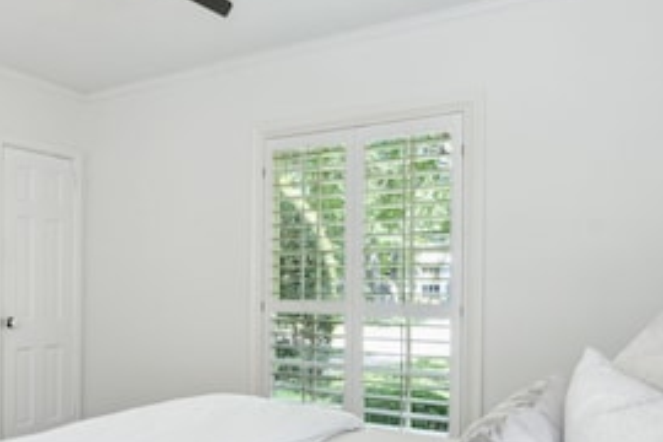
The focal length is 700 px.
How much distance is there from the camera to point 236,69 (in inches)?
164

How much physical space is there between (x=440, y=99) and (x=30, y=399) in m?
2.95

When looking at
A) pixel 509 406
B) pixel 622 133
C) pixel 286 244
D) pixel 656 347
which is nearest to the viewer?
pixel 509 406

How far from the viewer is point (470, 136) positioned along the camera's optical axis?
11.6 feet

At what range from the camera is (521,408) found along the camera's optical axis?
145 cm

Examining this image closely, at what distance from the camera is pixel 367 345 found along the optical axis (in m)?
3.69

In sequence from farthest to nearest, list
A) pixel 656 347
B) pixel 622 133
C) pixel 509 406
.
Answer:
pixel 622 133
pixel 656 347
pixel 509 406

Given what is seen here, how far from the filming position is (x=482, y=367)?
135 inches

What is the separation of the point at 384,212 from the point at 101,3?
173 centimetres

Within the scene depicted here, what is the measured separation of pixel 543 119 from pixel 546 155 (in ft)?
0.54

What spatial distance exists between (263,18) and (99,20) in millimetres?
819

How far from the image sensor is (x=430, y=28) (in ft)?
12.1

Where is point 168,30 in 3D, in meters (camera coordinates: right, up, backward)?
(-0.87, 0.98, -3.64)

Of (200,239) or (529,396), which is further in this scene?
(200,239)

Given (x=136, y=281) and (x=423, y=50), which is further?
(x=136, y=281)

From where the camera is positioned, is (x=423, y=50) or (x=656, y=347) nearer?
(x=656, y=347)

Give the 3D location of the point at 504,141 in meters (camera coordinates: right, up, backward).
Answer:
(0.75, 0.35, -3.50)

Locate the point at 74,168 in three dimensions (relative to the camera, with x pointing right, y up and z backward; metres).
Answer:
(-1.74, 0.36, -4.52)

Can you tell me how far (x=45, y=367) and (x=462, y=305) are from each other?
2587mm

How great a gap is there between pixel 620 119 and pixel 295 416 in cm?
199

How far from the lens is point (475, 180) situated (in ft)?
11.5

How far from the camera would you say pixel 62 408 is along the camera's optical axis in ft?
14.1

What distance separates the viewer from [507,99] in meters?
3.51
